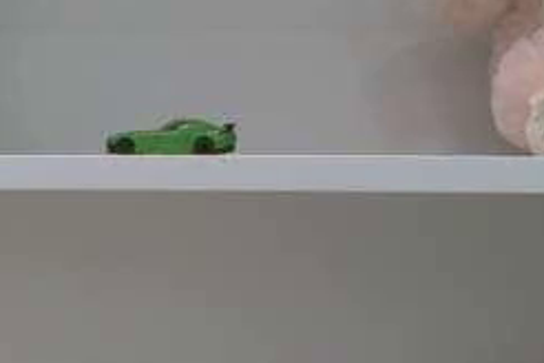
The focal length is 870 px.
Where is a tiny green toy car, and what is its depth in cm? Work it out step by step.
Location: (175, 136)
Opposite edges: (107, 137), (235, 137)
Apparent span = 235 − 107 = 128 px
True span ≈ 8.1 cm
Depth = focal length × true span / apparent span = 870 × 8.1 / 128 = 55.1 cm
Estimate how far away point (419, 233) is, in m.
0.67
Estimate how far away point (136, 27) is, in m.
0.68
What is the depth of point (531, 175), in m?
0.43
